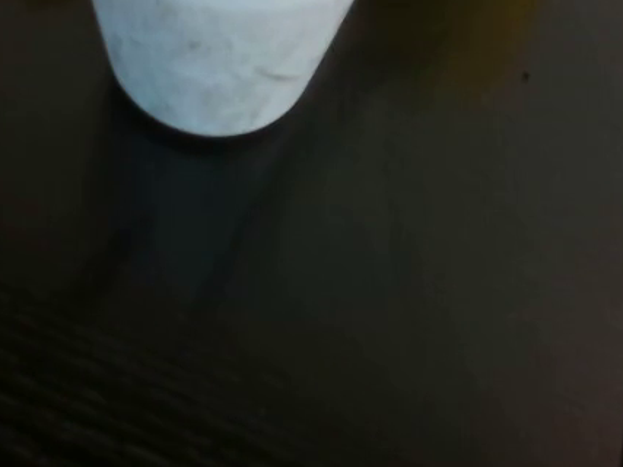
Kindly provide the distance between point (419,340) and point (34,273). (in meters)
Best guess: 0.103 meters.
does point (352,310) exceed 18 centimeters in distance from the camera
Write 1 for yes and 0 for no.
1
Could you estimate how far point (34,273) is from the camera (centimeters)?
Roughly 22.8 centimeters from the viewpoint.
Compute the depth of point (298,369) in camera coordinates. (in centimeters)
I'd estimate 23.2 centimeters.
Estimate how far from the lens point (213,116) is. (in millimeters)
It's 243 millimeters away.
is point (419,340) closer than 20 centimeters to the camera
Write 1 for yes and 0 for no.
0
